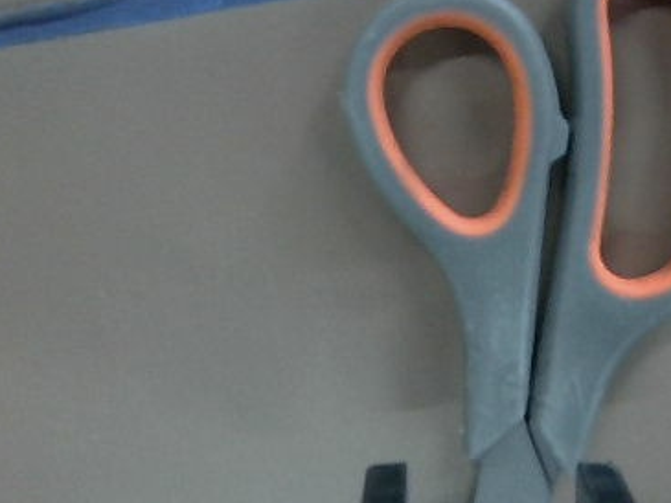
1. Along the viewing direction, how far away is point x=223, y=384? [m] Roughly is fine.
~0.18 m
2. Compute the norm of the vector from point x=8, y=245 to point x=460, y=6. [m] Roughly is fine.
~0.10 m
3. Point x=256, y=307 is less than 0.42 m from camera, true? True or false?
true
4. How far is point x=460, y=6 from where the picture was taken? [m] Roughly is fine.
~0.16 m
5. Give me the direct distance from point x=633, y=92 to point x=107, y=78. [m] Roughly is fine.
~0.11 m
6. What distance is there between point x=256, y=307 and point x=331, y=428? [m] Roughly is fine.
~0.03 m
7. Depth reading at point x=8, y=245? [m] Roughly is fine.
~0.18 m
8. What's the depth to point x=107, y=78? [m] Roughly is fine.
~0.18 m
